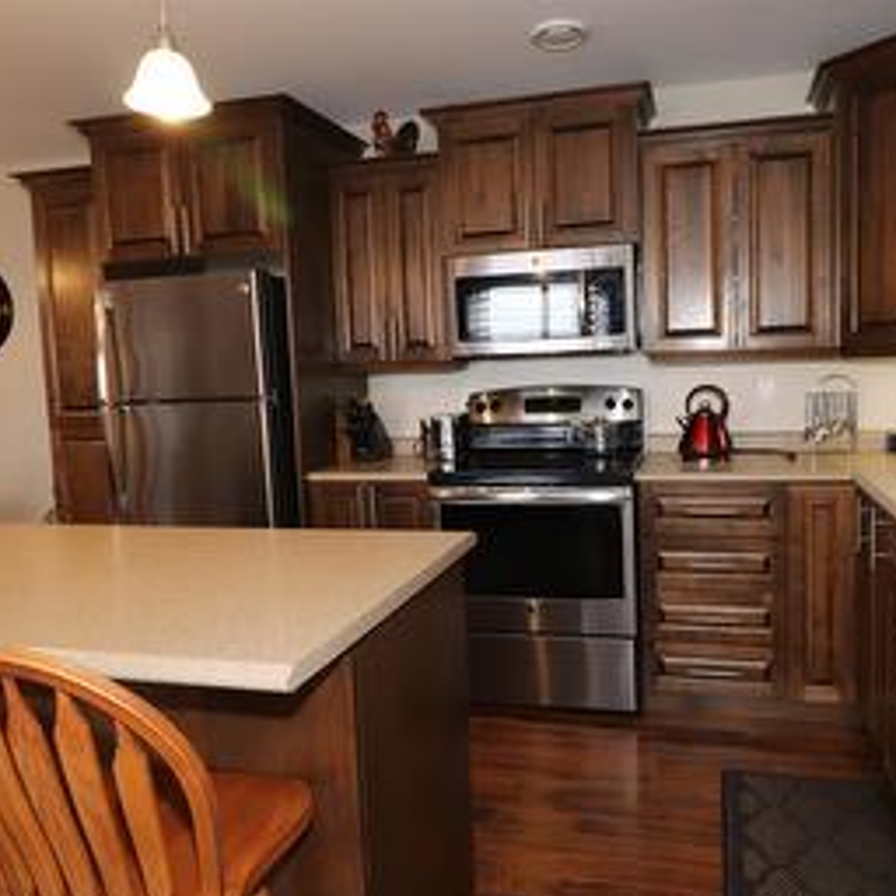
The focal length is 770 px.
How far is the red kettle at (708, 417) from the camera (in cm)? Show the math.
Endpoints: (704, 383), (704, 461)
Real size ≈ 31.1 cm
Size in the image = 461 - 383 = 78 px
Distance = focal length · real size / size in the image = 770 · 31.1 / 78 = 307.0 cm
